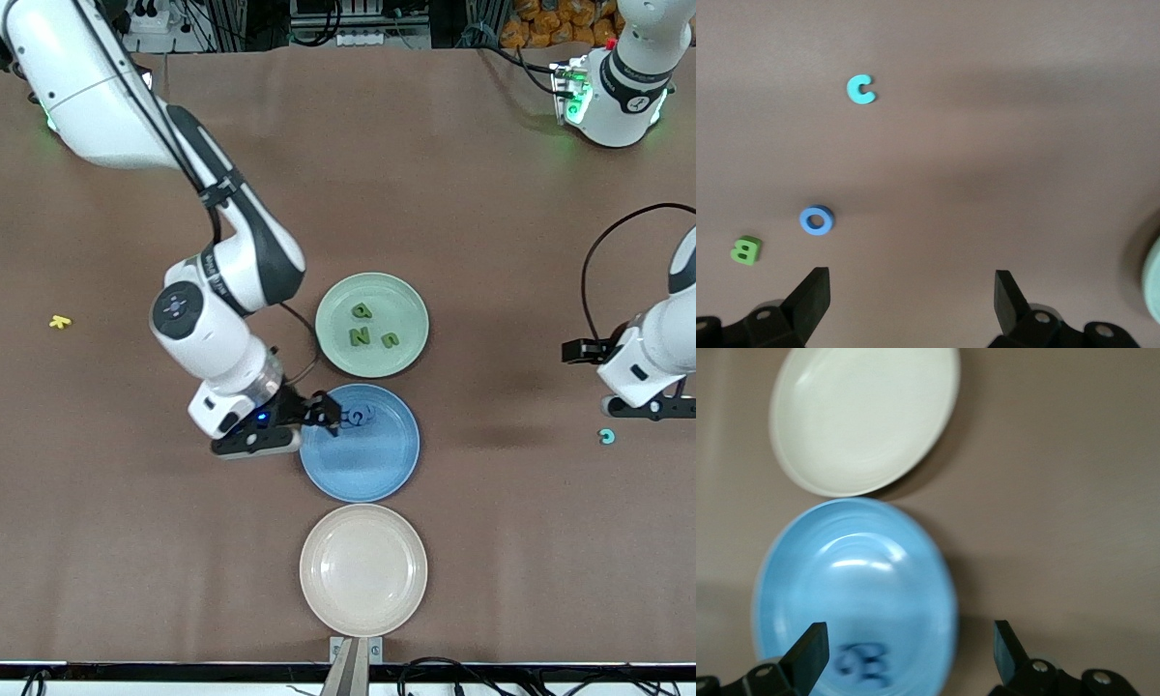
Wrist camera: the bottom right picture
* **horizontal and vertical end effector correction for the blue letter seen at (862, 661):** Left: 48 mm, then down: 72 mm
* **the blue plate seen at (913, 565) distance along gripper axis:** 85 mm
* **distance camera to the blue letter seen at (862, 661):** 247 mm
